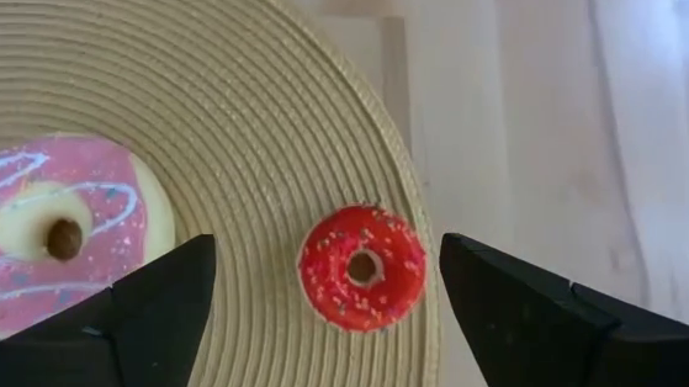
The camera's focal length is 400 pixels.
Looking at the picture, would you say the red donut @ 360,265 is left or right of the pink donut @ 8,289?
Right.
Would the fingertips undershoot the red donut @ 360,265 if the gripper advanced 9 cm? Reply YES or NO.
NO.
